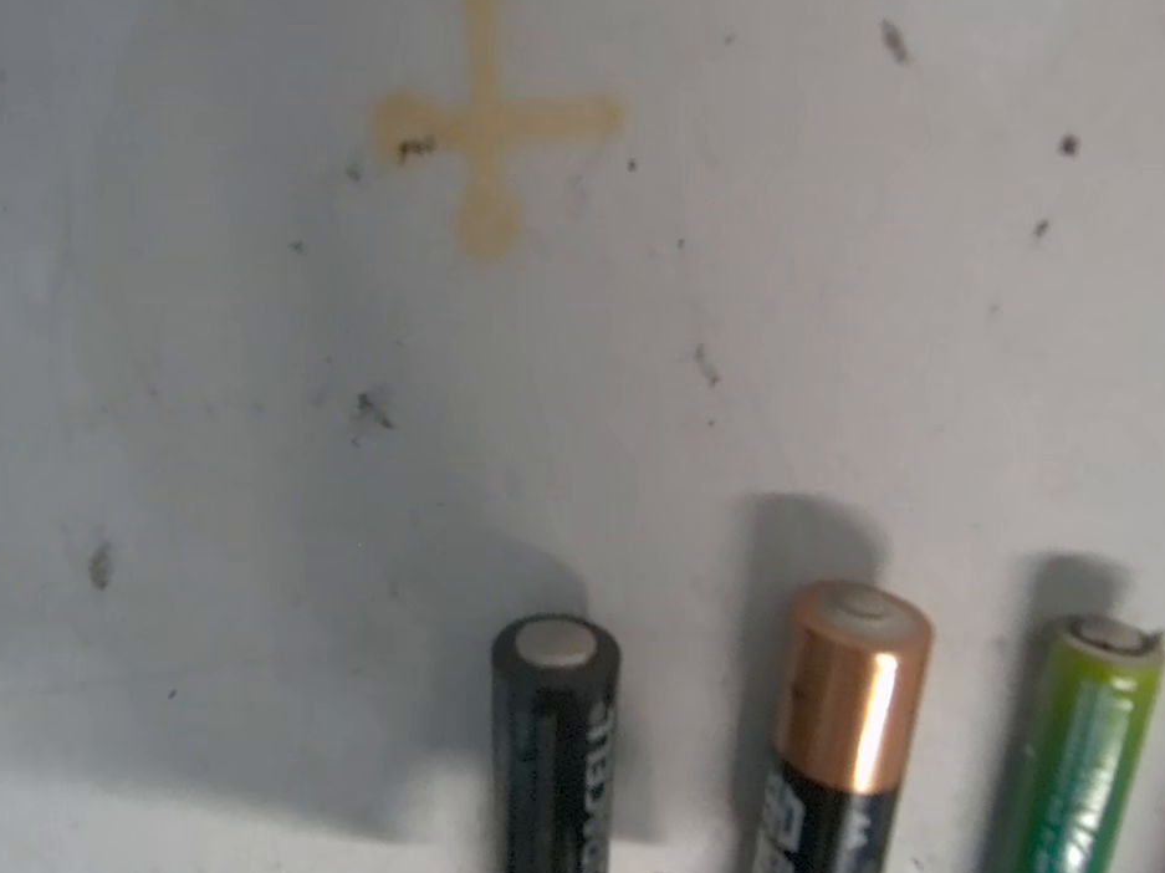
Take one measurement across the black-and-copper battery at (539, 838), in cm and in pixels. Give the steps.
Real size ≈ 1.2 cm
Edge pixels: (499, 838), (608, 838)
Size in pixels = 608 - 499 = 109 px
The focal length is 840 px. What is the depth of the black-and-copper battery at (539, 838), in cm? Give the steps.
Depth = focal length * real size / size in pixels = 840 * 1.2 / 109 = 9.2 cm
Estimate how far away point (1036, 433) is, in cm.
8.8
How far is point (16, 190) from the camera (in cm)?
8.5
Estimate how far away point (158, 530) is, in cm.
9.5
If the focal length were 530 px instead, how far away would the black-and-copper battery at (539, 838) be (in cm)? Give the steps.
Depth = focal length * real size / size in pixels = 530 * 1.2 / 109 = 5.8 cm
